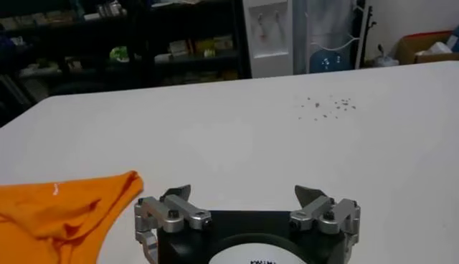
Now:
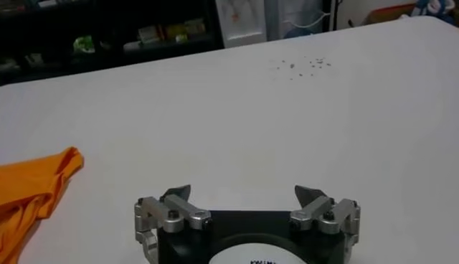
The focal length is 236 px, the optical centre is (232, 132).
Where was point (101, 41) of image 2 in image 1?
[135, 53]
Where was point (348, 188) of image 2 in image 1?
[364, 245]
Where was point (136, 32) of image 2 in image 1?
[167, 45]
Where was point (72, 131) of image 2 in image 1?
[106, 150]
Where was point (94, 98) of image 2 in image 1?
[128, 118]
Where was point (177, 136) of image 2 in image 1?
[202, 168]
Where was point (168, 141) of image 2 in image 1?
[194, 172]
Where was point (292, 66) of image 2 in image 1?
[317, 105]
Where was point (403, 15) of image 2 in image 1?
[438, 43]
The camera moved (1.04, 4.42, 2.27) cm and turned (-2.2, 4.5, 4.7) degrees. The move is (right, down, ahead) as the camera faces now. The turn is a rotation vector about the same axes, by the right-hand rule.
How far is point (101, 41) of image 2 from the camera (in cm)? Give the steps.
In image 1: (135, 53)
Lens distortion: small
With the camera's turn undone = (135, 53) rotated by (2.2, -4.5, -4.7) degrees = (104, 49)
Shift in y = 49 - 41 = 8 px, too small to triangulate
Depth: about 127.3 cm
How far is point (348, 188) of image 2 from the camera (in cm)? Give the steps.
In image 1: (364, 245)
Lens distortion: small
With the camera's turn undone = (364, 245) rotated by (2.2, -4.5, -4.7) degrees = (347, 220)
Shift in y = 220 - 188 = 32 px
Pixels from centre = 220 - 132 = 88 px
Depth = (focal length * move down - pixels from centre * move ahead) / shift = (236 * 4.42 - 88 * 2.27) / 32 = (1043.12 - 199.76) / 32 = 843.36 / 32 = 26.4 cm
